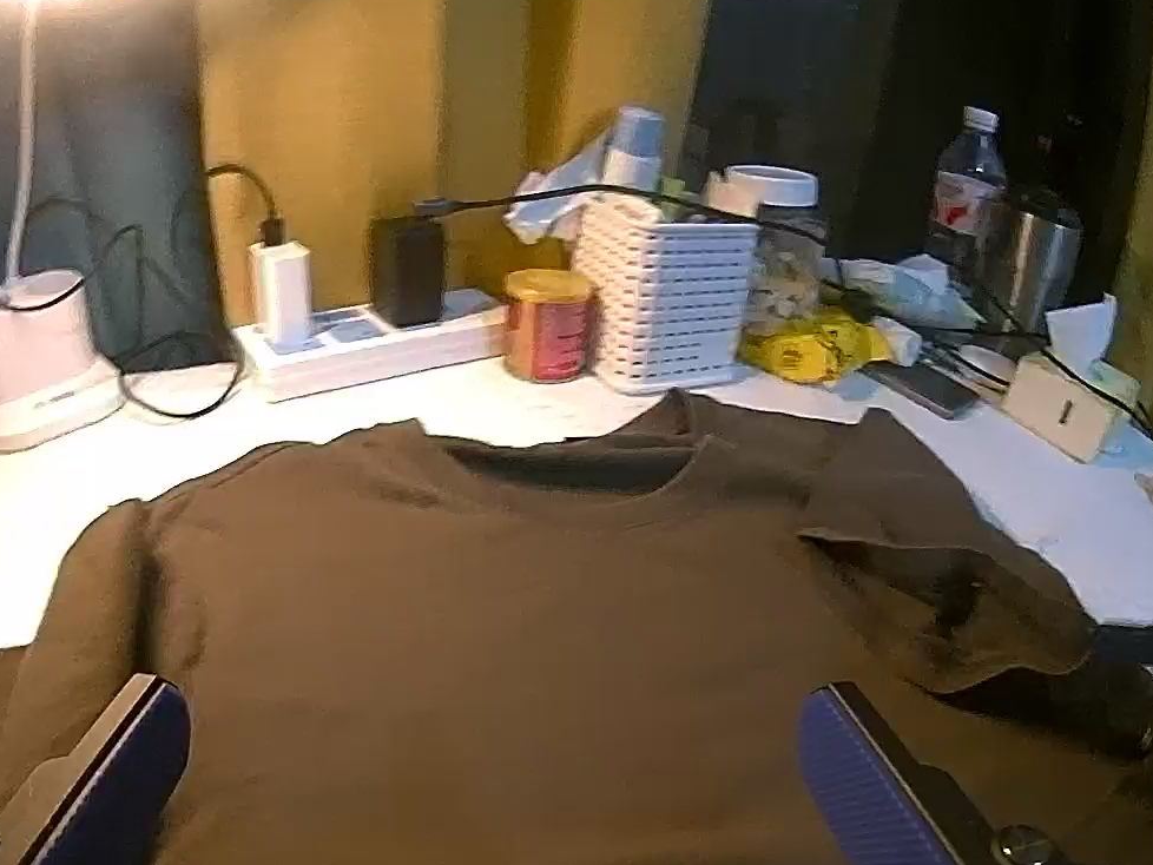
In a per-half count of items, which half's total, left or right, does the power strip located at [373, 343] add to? Left
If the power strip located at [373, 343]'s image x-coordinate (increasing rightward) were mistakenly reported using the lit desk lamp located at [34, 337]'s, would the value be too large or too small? Too small
